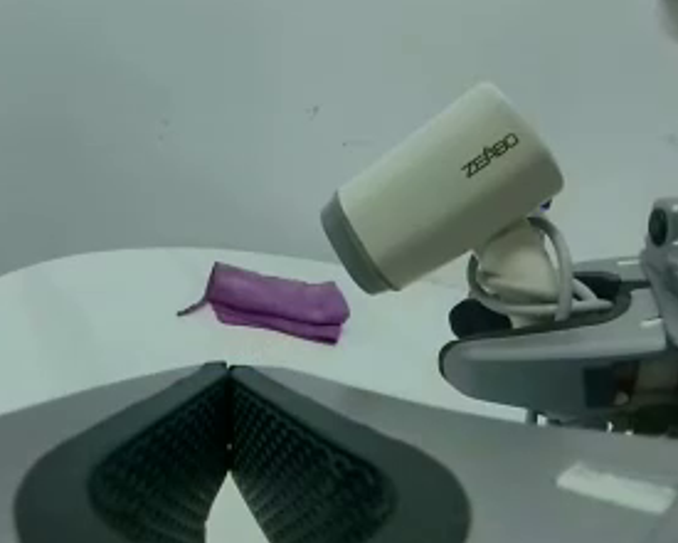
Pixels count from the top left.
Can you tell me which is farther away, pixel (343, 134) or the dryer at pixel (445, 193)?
pixel (343, 134)
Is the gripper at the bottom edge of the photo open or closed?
The gripper is closed, with its fingertips together.
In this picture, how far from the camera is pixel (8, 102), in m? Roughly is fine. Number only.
0.54
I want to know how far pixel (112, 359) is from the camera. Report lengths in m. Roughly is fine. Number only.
0.30
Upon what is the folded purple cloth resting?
On a white table
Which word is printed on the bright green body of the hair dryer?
The body is cream, not green.
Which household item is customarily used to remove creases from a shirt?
A clothes iron
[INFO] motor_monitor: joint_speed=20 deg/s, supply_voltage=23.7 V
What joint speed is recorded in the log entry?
20 deg/s
